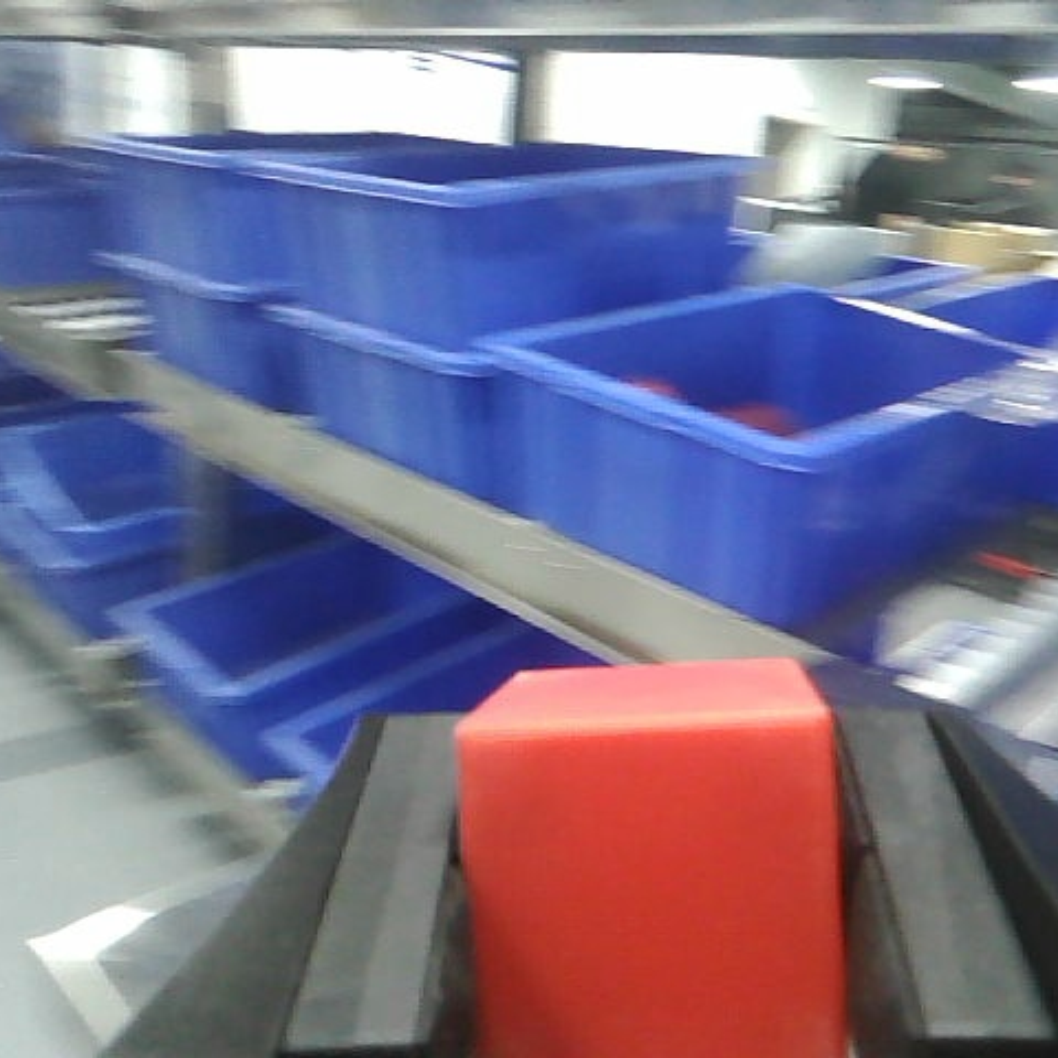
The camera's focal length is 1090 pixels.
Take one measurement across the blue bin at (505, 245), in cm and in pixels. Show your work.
True span ≈ 48.4 cm
Edge pixels: (293, 259), (726, 232)
Span in pixels = √((726 - 293)² + (259 - 232)²) = 434 px
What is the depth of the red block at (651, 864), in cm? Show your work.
True span ≈ 3.2 cm
Edge pixels: (467, 872), (837, 857)
Span in pixels = √((837 - 467)² + (872 - 857)²) = 370 px
Depth = focal length × true span / span in pixels = 1090 × 3.2 / 370 = 9.4 cm
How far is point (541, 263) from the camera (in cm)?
106.7
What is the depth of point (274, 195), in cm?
113.4
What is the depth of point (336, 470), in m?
1.266
